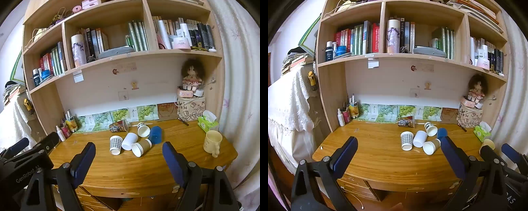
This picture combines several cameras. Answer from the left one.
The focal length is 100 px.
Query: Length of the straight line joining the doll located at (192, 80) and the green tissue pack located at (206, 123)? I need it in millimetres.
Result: 291 millimetres.
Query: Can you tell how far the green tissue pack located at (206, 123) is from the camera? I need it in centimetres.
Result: 47.4 centimetres.
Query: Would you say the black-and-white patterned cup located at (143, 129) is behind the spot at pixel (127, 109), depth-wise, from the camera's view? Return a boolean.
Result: False
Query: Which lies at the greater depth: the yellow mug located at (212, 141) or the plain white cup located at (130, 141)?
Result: The plain white cup.
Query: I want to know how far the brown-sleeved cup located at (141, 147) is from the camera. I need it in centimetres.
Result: 44.0 centimetres.
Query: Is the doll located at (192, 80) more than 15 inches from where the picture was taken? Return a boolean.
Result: True
